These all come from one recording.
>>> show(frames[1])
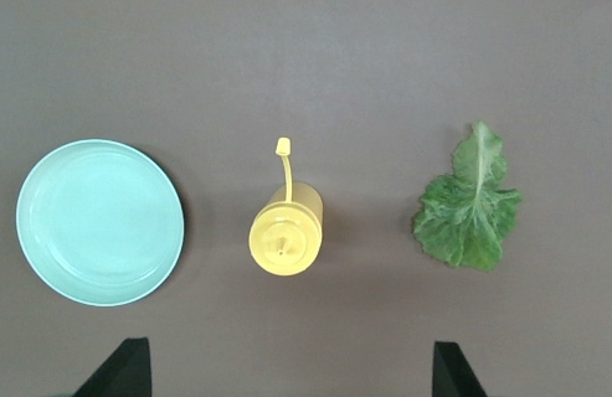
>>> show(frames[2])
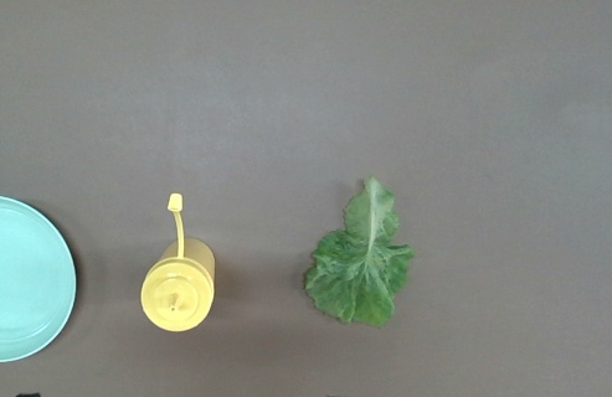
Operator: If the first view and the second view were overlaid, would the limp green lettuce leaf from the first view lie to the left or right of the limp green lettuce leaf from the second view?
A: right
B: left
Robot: A
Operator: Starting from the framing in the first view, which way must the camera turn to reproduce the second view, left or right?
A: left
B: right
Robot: B
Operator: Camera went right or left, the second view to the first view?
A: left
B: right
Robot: A
